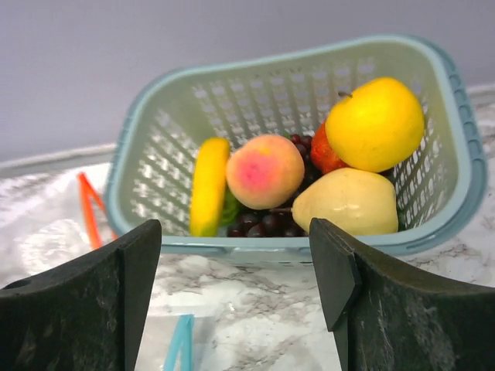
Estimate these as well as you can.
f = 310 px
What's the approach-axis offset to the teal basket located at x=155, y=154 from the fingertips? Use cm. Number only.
15.6

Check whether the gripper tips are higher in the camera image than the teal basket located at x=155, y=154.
no

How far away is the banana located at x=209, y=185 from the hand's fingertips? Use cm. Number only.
17.9

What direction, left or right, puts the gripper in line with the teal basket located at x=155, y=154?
left

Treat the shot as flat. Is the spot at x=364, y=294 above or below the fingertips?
below

